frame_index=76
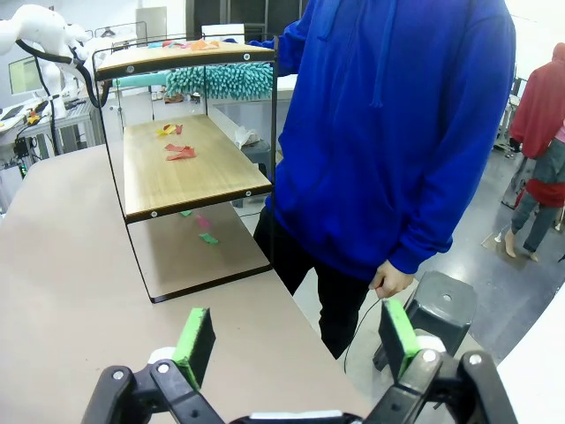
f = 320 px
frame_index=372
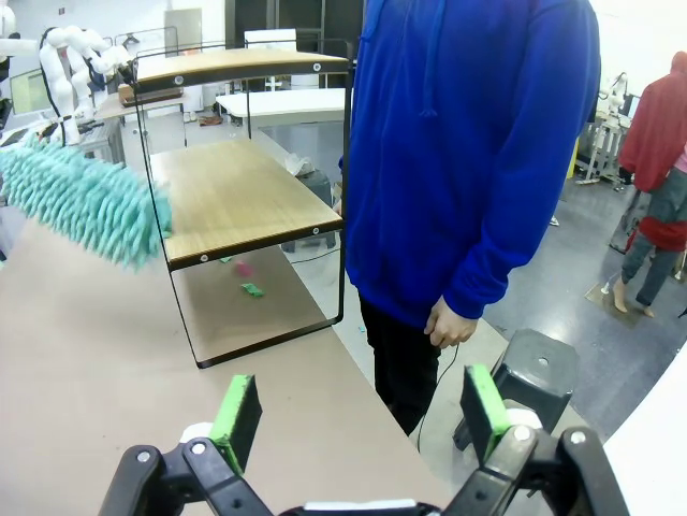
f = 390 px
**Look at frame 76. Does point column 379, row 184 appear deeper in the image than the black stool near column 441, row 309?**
no

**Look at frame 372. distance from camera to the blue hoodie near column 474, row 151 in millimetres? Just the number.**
458

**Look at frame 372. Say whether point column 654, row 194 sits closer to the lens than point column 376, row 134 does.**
no

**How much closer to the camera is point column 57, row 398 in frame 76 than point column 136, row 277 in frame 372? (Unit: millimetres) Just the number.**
309

